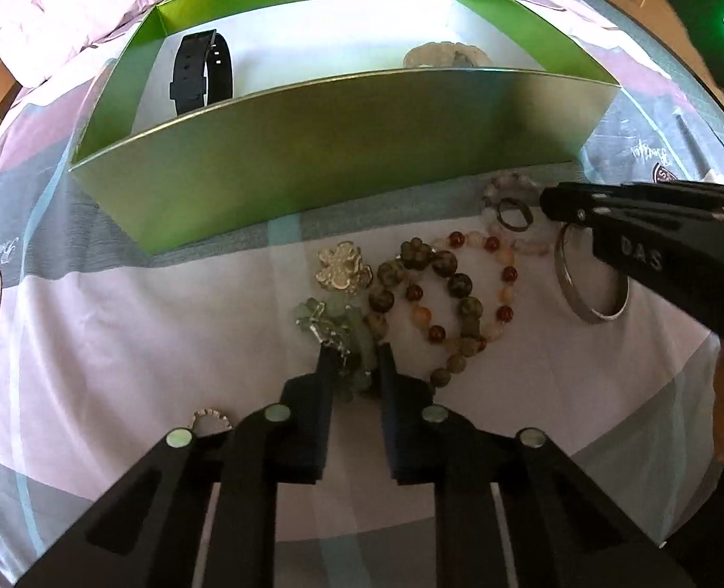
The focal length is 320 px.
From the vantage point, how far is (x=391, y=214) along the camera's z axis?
0.154m

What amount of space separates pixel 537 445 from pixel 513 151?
5.96 inches

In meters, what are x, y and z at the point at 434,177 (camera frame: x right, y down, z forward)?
(0.038, -0.060, 0.157)

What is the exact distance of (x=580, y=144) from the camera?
0.526ft

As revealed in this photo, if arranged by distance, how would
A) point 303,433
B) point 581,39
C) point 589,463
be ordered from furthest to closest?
point 581,39, point 589,463, point 303,433

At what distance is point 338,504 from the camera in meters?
0.109

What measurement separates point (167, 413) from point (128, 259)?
0.083 meters

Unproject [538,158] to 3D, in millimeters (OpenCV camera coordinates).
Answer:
(111, -82, 165)

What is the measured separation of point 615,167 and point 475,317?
0.193m

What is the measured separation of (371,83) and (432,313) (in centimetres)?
9.5

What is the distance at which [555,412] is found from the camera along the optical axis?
0.123m

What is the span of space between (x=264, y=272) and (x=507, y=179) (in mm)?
140

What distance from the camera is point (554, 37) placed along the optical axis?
13.6 centimetres

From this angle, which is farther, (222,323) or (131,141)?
(222,323)

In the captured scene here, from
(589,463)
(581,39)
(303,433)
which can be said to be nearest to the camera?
(303,433)

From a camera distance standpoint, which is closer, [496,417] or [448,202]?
[496,417]

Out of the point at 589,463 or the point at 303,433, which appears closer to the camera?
the point at 303,433

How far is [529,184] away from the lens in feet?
0.540

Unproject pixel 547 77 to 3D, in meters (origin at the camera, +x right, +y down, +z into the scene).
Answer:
(0.085, -0.095, 0.102)

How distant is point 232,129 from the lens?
0.093 m

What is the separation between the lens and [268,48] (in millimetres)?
210

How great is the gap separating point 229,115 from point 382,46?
206mm

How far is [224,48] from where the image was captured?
0.143 m
